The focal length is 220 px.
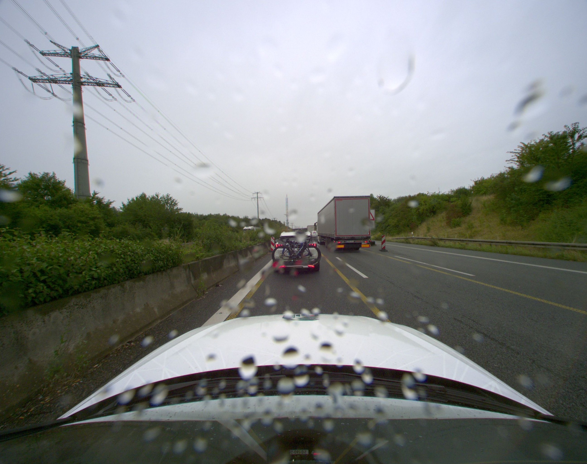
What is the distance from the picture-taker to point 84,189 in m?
71.9

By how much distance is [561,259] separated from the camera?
10.4 m

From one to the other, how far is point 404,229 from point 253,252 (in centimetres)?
3085

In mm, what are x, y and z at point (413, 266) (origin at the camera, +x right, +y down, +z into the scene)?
(4935, 1484, 9368)

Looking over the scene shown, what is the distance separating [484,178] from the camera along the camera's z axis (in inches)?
1313

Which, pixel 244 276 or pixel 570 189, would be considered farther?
pixel 570 189

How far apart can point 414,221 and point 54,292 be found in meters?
39.5

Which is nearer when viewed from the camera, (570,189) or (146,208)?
(570,189)

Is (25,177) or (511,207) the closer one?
(511,207)

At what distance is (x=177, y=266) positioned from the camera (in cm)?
489

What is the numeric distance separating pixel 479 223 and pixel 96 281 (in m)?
29.8

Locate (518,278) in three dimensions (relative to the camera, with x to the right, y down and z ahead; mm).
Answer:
(6706, 1431, 6680)

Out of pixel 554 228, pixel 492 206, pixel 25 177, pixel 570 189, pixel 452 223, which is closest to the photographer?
pixel 554 228

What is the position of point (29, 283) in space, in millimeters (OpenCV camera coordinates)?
(-2637, 517, 2163)

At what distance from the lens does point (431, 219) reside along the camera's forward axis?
34009 millimetres

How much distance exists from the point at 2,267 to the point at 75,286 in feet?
2.26

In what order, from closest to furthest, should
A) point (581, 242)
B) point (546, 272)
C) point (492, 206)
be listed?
point (546, 272)
point (581, 242)
point (492, 206)

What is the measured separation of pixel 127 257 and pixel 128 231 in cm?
3358

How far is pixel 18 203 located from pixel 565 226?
45918 mm

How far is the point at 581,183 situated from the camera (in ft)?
52.9

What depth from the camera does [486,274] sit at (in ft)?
23.8

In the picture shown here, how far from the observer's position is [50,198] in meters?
28.6

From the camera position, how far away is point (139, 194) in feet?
136
